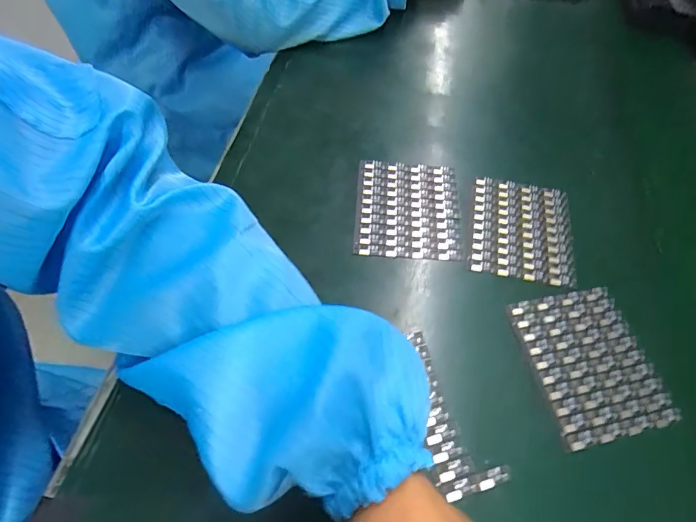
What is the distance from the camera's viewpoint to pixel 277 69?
0.470 metres

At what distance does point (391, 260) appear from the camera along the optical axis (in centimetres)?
32.4

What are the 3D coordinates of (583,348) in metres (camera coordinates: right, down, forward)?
(0.161, 0.060, 0.283)

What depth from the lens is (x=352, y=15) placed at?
49.7 cm

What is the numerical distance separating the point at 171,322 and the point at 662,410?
29.7 centimetres

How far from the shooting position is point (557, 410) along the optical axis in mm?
261

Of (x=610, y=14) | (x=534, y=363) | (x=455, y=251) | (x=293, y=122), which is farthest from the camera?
(x=610, y=14)

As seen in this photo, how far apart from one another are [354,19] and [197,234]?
1.240ft

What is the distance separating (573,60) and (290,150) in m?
0.605

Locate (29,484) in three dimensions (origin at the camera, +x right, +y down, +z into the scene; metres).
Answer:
(-0.195, 0.138, 0.292)

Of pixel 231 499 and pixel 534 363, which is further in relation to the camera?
pixel 534 363

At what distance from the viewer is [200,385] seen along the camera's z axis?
0.691ft

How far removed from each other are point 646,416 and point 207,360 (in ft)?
0.860

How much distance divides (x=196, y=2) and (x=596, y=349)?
0.491 meters

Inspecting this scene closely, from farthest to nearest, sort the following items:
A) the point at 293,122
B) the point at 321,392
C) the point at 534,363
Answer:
1. the point at 293,122
2. the point at 534,363
3. the point at 321,392

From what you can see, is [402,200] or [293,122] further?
[293,122]

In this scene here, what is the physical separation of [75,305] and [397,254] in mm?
199

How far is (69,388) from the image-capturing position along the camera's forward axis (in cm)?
38.0

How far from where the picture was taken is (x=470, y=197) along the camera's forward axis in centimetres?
35.9

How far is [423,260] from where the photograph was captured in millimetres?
325

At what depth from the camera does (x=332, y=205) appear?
1.176 feet

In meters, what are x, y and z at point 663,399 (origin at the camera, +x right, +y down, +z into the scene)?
(0.204, 0.089, 0.264)

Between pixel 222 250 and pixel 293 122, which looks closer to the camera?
pixel 222 250
